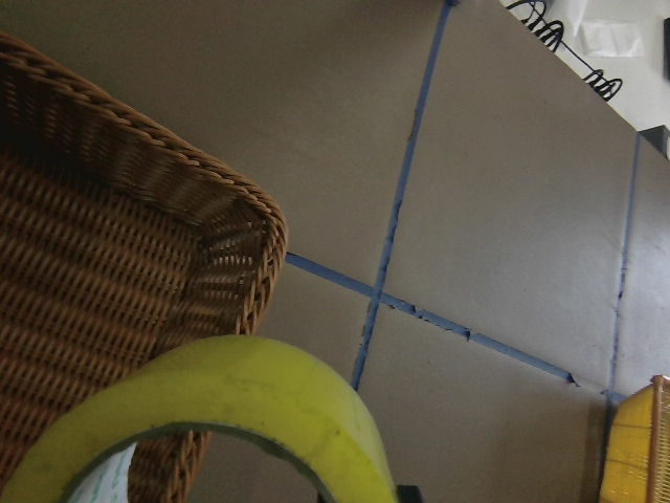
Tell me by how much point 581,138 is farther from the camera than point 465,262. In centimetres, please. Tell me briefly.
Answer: 13.6 cm more distance.
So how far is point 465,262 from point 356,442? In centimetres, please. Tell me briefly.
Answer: Roughly 41.0 cm in a straight line.
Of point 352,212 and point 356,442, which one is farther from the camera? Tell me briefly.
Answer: Looks like point 352,212.
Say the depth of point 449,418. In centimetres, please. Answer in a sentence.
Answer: Point 449,418 sits about 48.9 cm away.
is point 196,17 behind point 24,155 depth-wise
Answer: yes
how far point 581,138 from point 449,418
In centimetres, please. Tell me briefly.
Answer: 42.2 cm or so.
